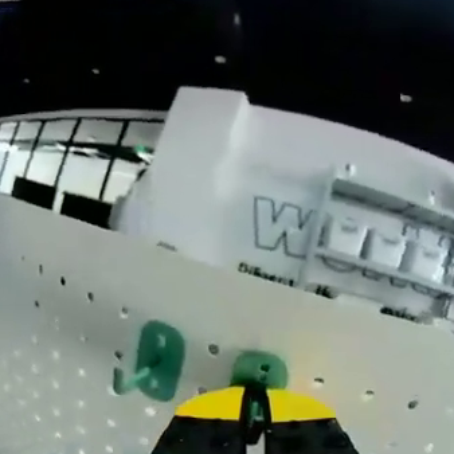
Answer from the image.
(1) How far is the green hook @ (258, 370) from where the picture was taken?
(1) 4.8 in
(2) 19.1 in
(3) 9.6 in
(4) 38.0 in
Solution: 1
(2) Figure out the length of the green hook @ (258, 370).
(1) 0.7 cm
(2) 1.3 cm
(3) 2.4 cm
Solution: 3
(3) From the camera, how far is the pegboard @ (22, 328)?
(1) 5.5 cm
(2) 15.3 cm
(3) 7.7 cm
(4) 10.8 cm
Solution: 2
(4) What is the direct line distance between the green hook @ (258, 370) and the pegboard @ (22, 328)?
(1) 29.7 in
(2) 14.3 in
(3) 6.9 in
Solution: 3
